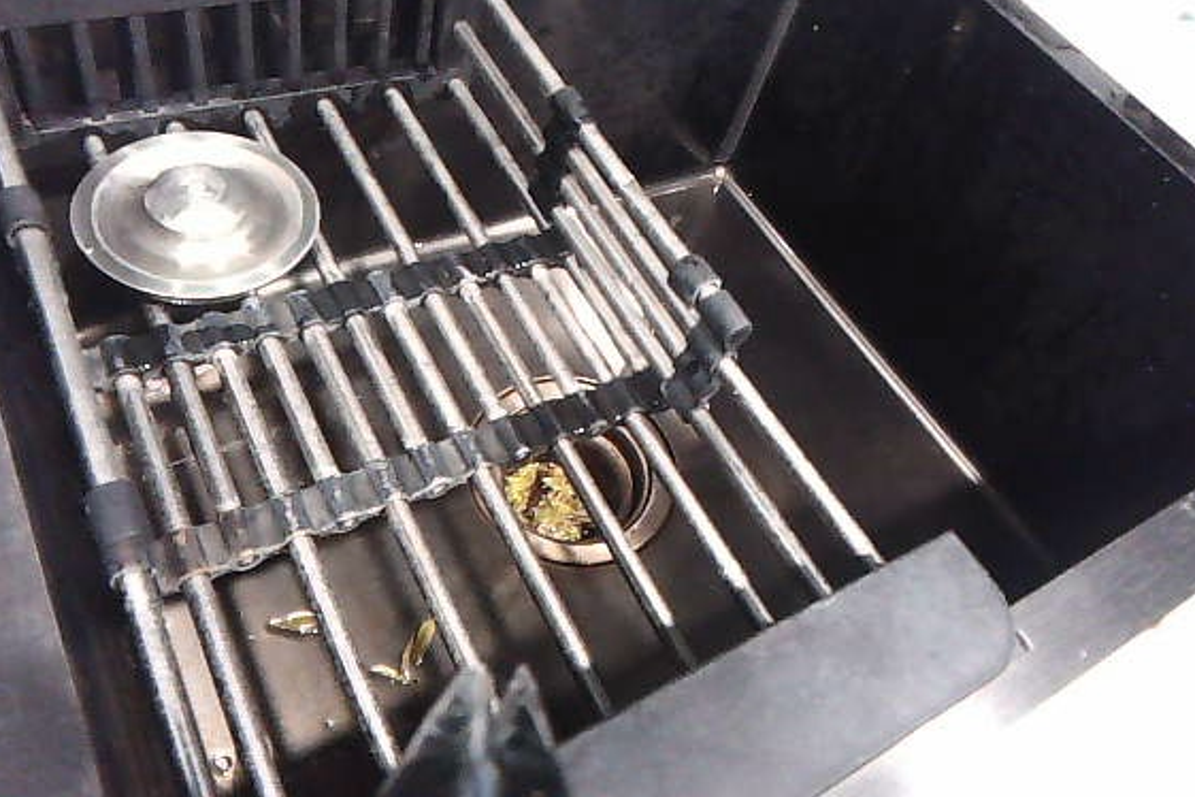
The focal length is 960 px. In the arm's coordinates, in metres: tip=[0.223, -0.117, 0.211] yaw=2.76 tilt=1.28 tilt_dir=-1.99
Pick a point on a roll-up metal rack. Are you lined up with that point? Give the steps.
Roll-up metal rack: pixel (382, 344)
Going straight down, the gripper lands: below the image
Gap right in the image ≈ -0.047 m
Gap up in the image ≈ 0.212 m
Image right, in the arm's axes = (cos(yaw), sin(yaw)) = (cos(2.76), sin(2.76)) = (-0.928, 0.372)
Image up, in the arm's axes = (-sin(yaw), cos(yaw)) = (-0.372, -0.928)
Move = gap right × image right + gap up × image up = -0.047 × (-0.928, 0.372) + 0.212 × (-0.372, -0.928) = (-0.035, -0.214) m
New position = tip + move = (0.223, -0.117) + (-0.035, -0.214) = (0.188, -0.331) m
Length of the move = √((-0.035)² + (-0.214)²) = 0.217 m
Lined up (within 0.02 m)? 0.217 ≥ 0.02, so no
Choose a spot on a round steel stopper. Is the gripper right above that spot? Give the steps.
Round steel stopper: pixel (194, 207)
Going straight down, the gripper lands: below the image
Gap right in the image ≈ -0.120 m
Gap up in the image ≈ 0.238 m
Image right, in the arm's axes = (cos(yaw), sin(yaw)) = (cos(2.76), sin(2.76)) = (-0.928, 0.372)
Image up, in the arm's axes = (-sin(yaw), cos(yaw)) = (-0.372, -0.928)
Move = gap right × image right + gap up × image up = -0.120 × (-0.928, 0.372) + 0.238 × (-0.372, -0.928) = (0.023, -0.266) m
New position = tip + move = (0.223, -0.117) + (0.023, -0.266) = (0.246, -0.383) m
Length of the move = √(0.023² + (-0.266)²) = 0.267 m
Lined up (within 0.02 m)? 0.267 ≥ 0.02, so no
